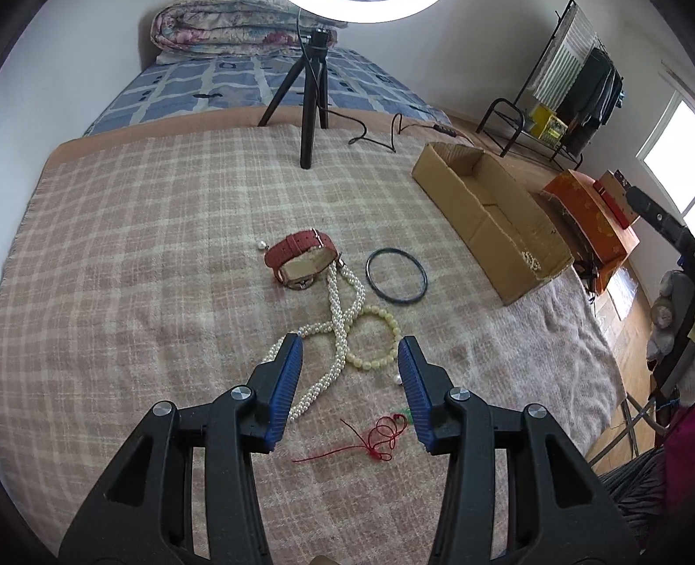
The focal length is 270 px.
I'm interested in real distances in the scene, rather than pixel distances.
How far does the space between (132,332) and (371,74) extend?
1111 millimetres

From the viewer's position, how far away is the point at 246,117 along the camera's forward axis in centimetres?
39.0

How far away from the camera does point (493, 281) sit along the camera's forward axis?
315 millimetres

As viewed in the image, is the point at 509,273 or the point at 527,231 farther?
the point at 527,231

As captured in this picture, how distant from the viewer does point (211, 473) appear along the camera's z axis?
0.046 m

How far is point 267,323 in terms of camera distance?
22.3 centimetres

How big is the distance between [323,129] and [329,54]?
94.0 cm

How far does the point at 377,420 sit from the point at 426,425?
5.88 inches

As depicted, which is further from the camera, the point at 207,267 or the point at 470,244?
the point at 470,244

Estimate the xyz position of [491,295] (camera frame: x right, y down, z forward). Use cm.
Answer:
(18.3, 1.8, 30.9)

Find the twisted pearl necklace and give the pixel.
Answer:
[336, 320]

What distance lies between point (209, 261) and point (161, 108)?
0.474m

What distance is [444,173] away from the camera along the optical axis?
1.092 feet

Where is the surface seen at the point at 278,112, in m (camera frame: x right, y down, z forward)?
(-0.129, -0.315, 0.422)

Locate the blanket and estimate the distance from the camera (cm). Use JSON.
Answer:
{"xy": [127, 259], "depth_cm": 20.7}

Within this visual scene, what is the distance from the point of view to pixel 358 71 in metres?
0.825

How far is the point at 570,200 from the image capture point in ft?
3.990

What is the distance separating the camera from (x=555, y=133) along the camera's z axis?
151.3 centimetres

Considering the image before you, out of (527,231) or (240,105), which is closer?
(527,231)
